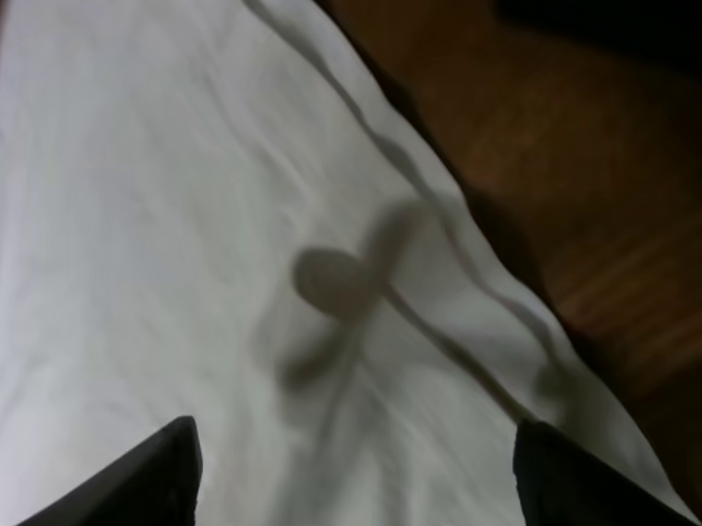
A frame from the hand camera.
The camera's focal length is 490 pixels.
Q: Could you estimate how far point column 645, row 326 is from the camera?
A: 87 mm
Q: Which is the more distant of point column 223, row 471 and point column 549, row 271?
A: point column 223, row 471
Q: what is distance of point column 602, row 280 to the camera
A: 91 mm
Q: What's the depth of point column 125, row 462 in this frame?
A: 73 mm
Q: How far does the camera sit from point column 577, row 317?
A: 94 mm
